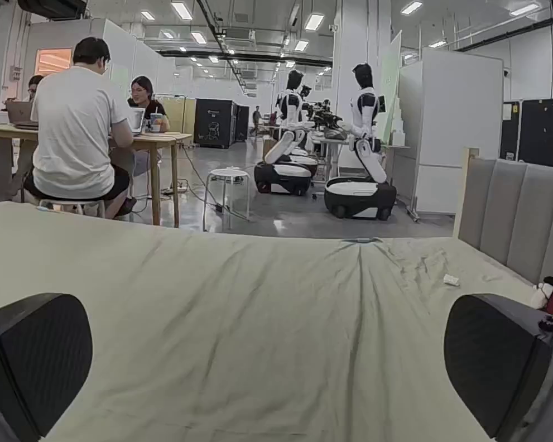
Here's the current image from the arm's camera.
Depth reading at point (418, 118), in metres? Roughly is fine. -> Around 3.0 m
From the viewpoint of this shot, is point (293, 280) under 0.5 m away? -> No
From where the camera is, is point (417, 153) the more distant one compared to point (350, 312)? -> Yes
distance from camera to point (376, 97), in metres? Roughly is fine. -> Around 2.7 m
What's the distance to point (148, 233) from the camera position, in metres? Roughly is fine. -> Around 1.1 m
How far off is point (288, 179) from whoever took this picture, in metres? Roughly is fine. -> Around 3.8 m
